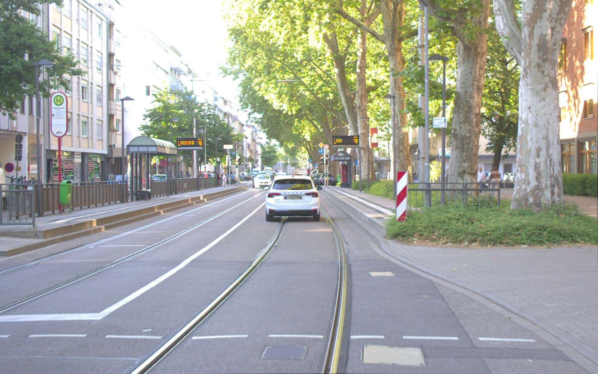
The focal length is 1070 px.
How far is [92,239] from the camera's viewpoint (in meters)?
23.9

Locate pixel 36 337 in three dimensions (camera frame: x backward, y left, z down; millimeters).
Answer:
(-9859, 2407, 1414)

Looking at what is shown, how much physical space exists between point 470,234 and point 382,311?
897cm

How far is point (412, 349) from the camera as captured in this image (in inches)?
365

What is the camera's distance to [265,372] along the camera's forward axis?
8.09m

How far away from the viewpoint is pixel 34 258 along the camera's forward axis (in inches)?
743

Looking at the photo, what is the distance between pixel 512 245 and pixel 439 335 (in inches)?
392

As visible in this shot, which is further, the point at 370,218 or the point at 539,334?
the point at 370,218

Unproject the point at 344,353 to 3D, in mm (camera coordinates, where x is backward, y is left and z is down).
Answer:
(-9243, -407, 1462)

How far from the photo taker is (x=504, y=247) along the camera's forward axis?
19.6m

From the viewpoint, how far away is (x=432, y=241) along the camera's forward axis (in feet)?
67.6

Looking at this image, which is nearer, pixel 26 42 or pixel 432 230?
pixel 432 230

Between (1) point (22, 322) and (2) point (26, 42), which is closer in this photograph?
(1) point (22, 322)

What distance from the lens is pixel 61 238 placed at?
22289 mm

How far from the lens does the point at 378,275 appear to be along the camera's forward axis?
16.0 metres

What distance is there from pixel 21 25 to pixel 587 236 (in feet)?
103

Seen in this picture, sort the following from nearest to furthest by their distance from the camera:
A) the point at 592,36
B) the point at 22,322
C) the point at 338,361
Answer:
1. the point at 338,361
2. the point at 22,322
3. the point at 592,36

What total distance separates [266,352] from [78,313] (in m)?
3.37

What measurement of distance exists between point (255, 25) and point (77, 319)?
61195 mm

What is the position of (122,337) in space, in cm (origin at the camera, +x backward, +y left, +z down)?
(-983, 161, 141)

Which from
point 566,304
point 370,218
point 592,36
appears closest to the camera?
point 566,304

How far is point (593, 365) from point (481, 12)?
2260 cm

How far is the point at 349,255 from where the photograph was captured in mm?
19861
